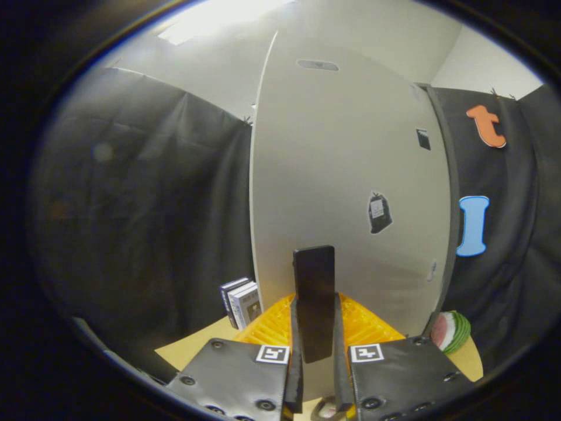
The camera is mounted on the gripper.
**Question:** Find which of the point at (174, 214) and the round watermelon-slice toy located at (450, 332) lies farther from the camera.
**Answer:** The point at (174, 214) sits farther back.

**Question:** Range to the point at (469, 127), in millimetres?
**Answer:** It's roughly 402 mm from the lens.

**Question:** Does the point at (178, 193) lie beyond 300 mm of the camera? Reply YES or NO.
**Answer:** YES

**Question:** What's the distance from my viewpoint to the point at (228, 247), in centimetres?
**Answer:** Its depth is about 97.1 cm.

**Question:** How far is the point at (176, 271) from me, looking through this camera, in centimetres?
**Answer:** 72.5 cm from the camera.

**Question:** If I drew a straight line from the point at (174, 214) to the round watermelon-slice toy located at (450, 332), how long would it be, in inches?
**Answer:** Roughly 46.9 in in a straight line.

